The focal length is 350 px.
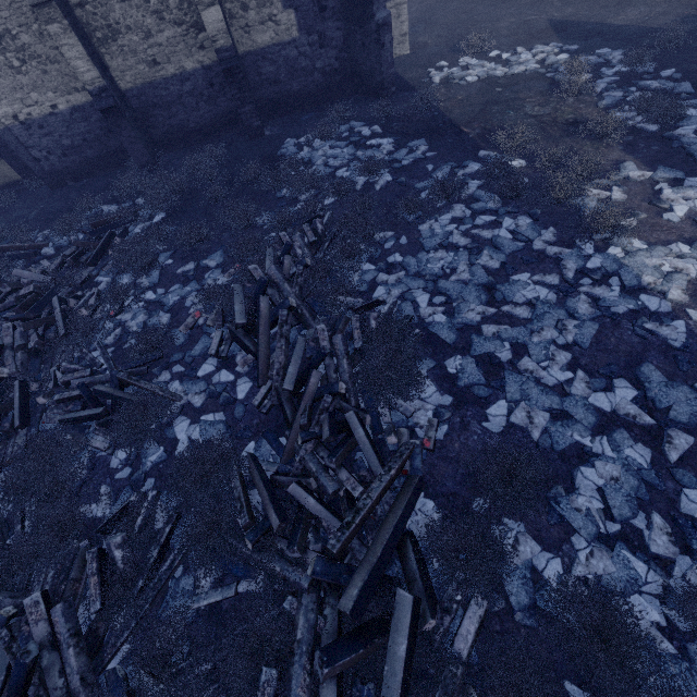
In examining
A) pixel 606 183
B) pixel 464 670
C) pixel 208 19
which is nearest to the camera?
pixel 464 670

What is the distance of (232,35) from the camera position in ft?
38.4

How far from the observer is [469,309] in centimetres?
680

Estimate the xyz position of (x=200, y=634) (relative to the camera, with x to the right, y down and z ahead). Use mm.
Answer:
(-1901, 3682, 4488)

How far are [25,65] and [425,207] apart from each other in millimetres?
13726

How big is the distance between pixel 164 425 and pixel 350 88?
14071 millimetres

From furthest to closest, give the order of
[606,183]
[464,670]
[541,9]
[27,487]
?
[541,9] > [606,183] > [27,487] > [464,670]

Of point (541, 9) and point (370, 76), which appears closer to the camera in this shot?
point (370, 76)

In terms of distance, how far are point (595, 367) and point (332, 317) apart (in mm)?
4759

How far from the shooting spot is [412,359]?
6422mm

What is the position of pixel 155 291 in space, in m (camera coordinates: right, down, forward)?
(-5.07, -1.50, 9.15)

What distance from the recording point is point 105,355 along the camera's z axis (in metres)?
7.96

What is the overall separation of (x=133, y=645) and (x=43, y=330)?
737 cm

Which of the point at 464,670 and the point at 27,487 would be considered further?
the point at 27,487

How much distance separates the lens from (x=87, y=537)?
5.50m

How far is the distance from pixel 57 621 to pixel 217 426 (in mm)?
3195

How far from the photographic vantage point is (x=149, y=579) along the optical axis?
5172 millimetres

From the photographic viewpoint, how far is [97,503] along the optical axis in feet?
19.2

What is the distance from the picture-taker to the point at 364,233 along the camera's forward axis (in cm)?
847

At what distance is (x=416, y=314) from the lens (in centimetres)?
703

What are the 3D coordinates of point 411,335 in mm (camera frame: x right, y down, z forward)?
(1159, -232, 6449)

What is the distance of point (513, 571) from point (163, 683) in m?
4.61

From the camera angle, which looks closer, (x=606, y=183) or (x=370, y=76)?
(x=606, y=183)
